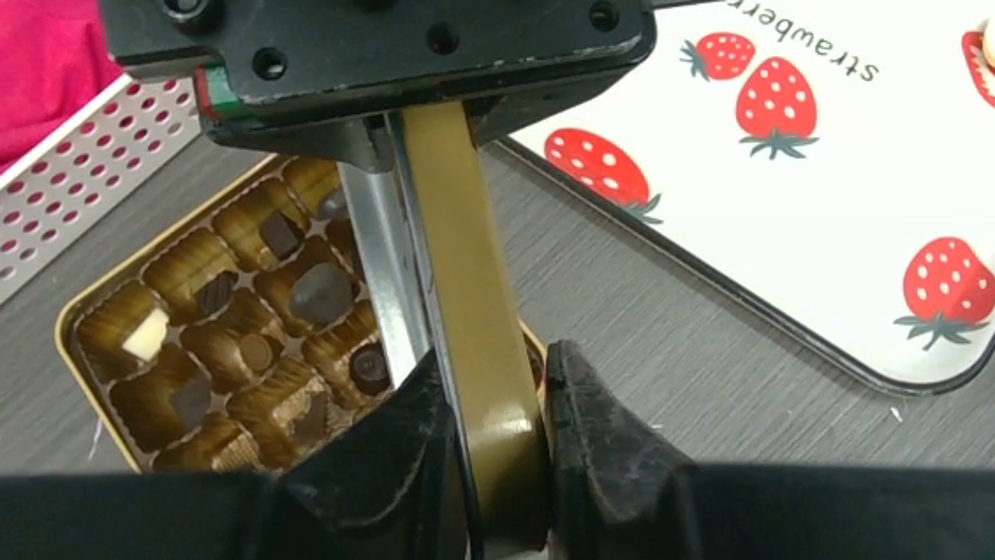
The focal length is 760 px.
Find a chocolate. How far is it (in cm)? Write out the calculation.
Pixel: (323, 296)
Opposite edges: (300, 317), (344, 273)
Apparent size = √((344 - 300)² + (317 - 273)²) = 62 px
Physical size ≈ 3.1 cm
Depth = focal length × physical size / apparent size = 760 × 3.1 / 62 = 38.0 cm
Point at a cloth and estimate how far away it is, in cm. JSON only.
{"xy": [37, 67], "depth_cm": 38.9}
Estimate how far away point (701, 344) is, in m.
0.403
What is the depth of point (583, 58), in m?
0.099
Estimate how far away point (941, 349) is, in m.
0.388
